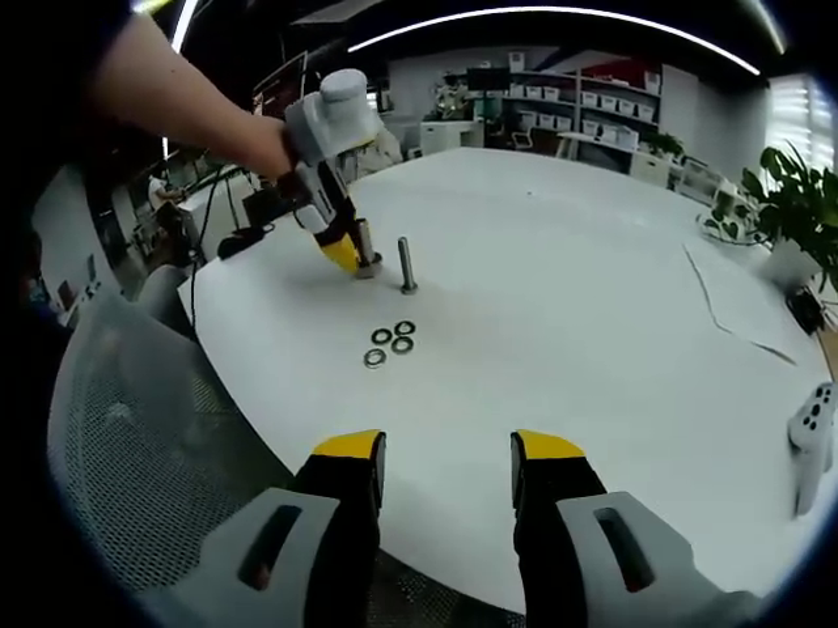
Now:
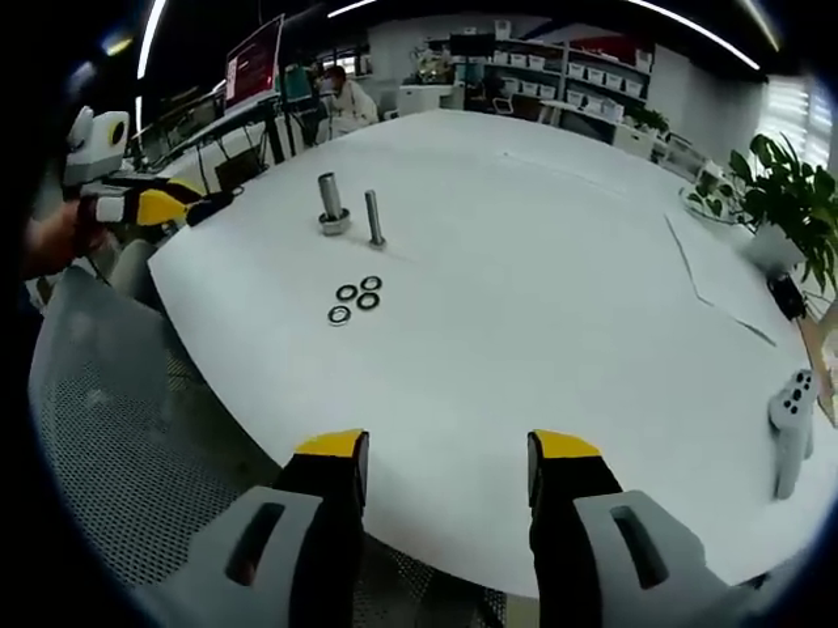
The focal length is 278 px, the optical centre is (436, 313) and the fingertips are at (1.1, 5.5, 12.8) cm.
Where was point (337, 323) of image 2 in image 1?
[373, 365]
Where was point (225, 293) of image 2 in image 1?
[260, 330]
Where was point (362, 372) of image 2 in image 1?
[395, 411]
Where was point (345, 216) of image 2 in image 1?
[377, 260]
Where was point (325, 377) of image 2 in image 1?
[360, 415]
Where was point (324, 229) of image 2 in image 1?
[357, 273]
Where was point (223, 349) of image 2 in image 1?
[257, 383]
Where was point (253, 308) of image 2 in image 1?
[288, 346]
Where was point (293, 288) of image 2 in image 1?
[329, 329]
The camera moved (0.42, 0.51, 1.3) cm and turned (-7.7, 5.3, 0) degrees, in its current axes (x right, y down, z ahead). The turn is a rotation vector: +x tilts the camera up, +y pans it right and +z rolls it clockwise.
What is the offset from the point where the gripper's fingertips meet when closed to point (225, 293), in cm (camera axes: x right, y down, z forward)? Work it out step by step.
Match in image 1: (260, 330)
Lens distortion: too large to triangulate
Depth ≈ 23.2 cm
Right of the camera ≈ -22.4 cm
Down from the camera ≈ -2.1 cm
From the fingertips = (right, down, depth) - fingertips = (-22.4, -2.1, 23.2) - (1.1, 5.5, 12.8) = (-23.5, -7.6, 10.4) cm
Is that point where the fingertips would close? no
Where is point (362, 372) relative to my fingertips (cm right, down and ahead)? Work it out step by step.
Match in image 1: (395, 411)
Lens distortion: small
Without the rotation = (395, 411) rotated by (7.7, -5.3, 0) degrees = (370, 372)
Disparity in x = 370 - 362 = 8 px, too small to triangulate
Depth ≈ 17.8 cm
Right of the camera ≈ -5.0 cm
Down from the camera ≈ 3.9 cm
From the fingertips = (right, down, depth) - fingertips = (-5.0, 3.9, 17.8) - (1.1, 5.5, 12.8) = (-6.1, -1.6, 5.0) cm
Is that point where the fingertips would close? no
